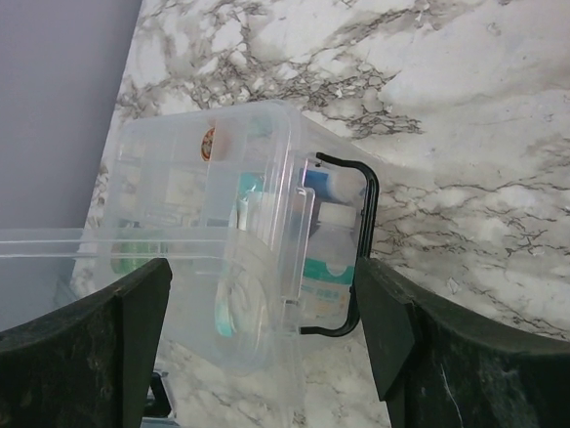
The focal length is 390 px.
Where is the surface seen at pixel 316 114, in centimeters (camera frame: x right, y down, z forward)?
(3.0, -9.3, 36.3)

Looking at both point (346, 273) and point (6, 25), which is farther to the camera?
point (6, 25)

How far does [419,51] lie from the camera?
11.97 inches

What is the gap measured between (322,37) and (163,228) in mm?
238

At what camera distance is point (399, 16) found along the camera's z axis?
0.319m

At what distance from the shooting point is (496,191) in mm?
256

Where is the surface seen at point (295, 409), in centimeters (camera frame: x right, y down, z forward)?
(0.9, 17.2, 33.6)

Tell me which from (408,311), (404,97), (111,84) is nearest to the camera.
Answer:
(408,311)

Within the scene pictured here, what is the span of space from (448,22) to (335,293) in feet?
0.727

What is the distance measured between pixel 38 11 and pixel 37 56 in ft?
0.208

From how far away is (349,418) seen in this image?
0.993ft

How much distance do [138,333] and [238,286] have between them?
12.7cm

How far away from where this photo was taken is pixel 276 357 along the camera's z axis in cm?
22.1

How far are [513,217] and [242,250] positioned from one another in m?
0.175

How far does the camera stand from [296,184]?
8.27 inches

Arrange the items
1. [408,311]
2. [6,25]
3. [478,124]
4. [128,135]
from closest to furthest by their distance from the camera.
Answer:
[408,311] < [478,124] < [128,135] < [6,25]

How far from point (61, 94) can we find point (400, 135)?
0.568m

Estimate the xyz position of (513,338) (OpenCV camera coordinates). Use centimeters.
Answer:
(4.2, 2.3, 7.0)

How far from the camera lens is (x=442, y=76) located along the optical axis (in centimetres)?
28.9

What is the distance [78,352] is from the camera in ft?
0.256

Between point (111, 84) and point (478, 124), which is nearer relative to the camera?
point (478, 124)

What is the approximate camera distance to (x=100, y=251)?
0.333 metres

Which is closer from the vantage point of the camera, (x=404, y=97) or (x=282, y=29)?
(x=404, y=97)
